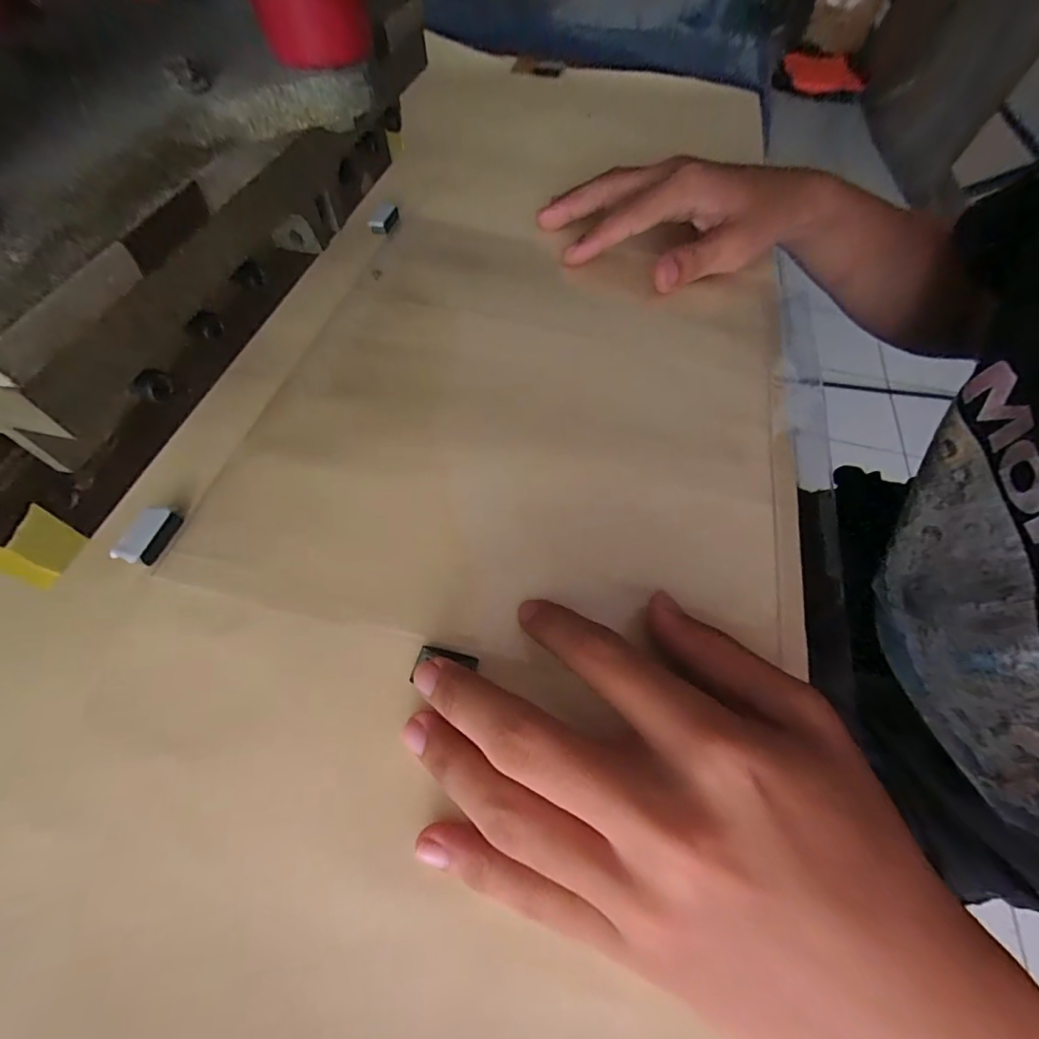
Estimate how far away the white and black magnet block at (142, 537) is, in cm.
19.1
